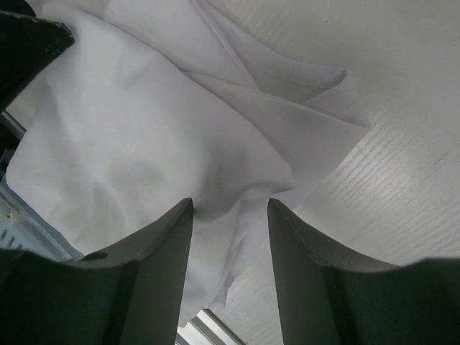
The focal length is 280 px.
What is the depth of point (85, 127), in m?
0.206
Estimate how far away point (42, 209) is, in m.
0.222
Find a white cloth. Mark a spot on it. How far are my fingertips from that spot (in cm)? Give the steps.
Where the fingertips would meet: pixel (229, 206), depth ≈ 14.9 cm
White cloth: pixel (227, 123), depth ≈ 17.3 cm
Ahead = object depth − fingertip depth = 17.3 − 14.9 = 2.4 cm
Right of the fingertips ≈ -0.2 cm
Down from the fingertips ≈ -4.8 cm
Straight-line distance = √(ahead² + right² + down²) = √(2.4² + (-0.2)² + (-4.8)²) = 5.4 cm
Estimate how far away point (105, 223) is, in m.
0.212
